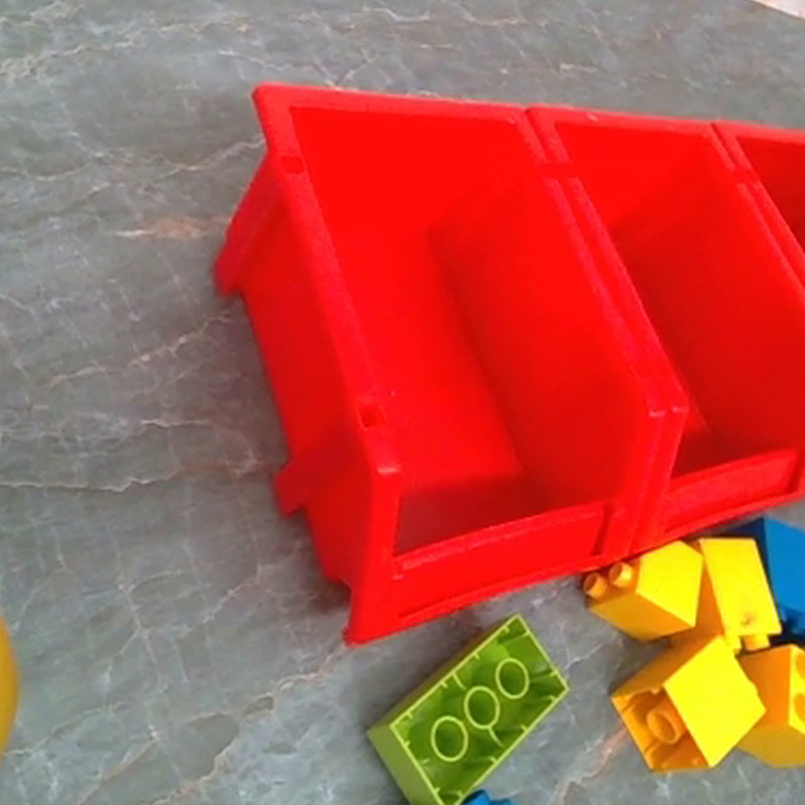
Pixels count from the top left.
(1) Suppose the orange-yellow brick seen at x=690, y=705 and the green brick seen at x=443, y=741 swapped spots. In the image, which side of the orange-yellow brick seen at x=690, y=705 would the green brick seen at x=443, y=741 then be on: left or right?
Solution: right
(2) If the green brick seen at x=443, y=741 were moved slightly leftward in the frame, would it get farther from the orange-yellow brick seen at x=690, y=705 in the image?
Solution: yes
